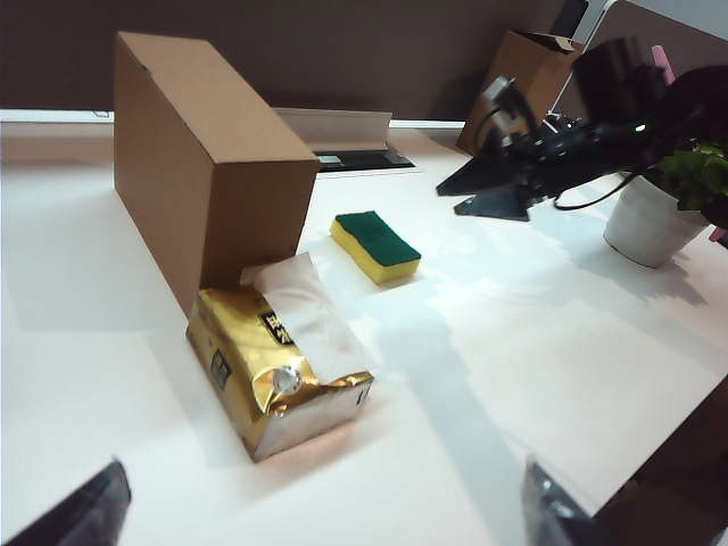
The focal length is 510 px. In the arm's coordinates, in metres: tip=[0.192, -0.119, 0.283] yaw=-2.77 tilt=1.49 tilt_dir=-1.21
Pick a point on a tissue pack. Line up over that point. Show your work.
Tissue pack: pixel (278, 371)
Going straight down, the gripper lands: below the image
Offset right in the image ≈ -0.013 m
Offset up in the image ≈ 0.222 m
Image right, in the arm's axes = (cos(yaw), sin(yaw)) = (cos(-2.77), sin(-2.77)) = (-0.932, -0.363)
Image up, in the arm's axes = (-sin(yaw), cos(yaw)) = (0.363, -0.932)
Move = offset right × image right + offset up × image up = -0.013 × (-0.932, -0.363) + 0.222 × (0.363, -0.932) = (0.093, -0.202) m
Goal = tip + move = (0.192, -0.119) + (0.093, -0.202) = (0.285, -0.321) m
Distance to move = √(0.093² + (-0.202)²) = 0.222 m
Already lined up (within 0.02 m)? 0.222 ≥ 0.02, so no
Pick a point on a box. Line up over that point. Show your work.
Box: pixel (204, 160)
Going straight down, the gripper lands: below the image
Offset right in the image ≈ -0.101 m
Offset up in the image ≈ 0.301 m
Image right, in the arm's axes = (cos(yaw), sin(yaw)) = (cos(-2.77), sin(-2.77)) = (-0.932, -0.363)
Image up, in the arm's axes = (-sin(yaw), cos(yaw)) = (0.363, -0.932)
Move = offset right × image right + offset up × image up = -0.101 × (-0.932, -0.363) + 0.301 × (0.363, -0.932) = (0.203, -0.244) m
Goal = tip + move = (0.192, -0.119) + (0.203, -0.244) = (0.395, -0.363) m
Distance to move = √(0.203² + (-0.244)²) = 0.317 m
Already lined up (within 0.02 m)? 0.317 ≥ 0.02, so no
